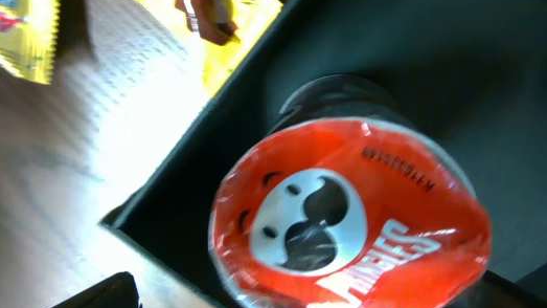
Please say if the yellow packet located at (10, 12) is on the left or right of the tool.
Left.
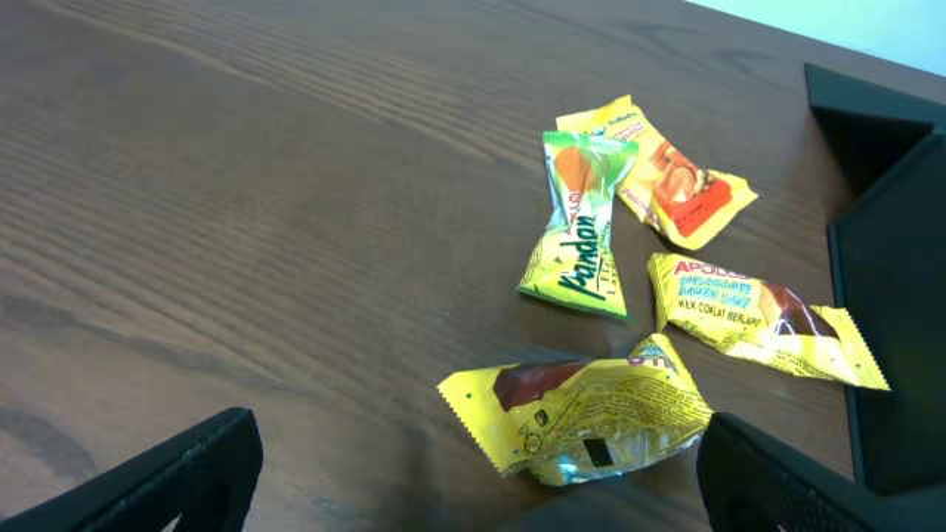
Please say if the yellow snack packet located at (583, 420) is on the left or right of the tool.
Right.
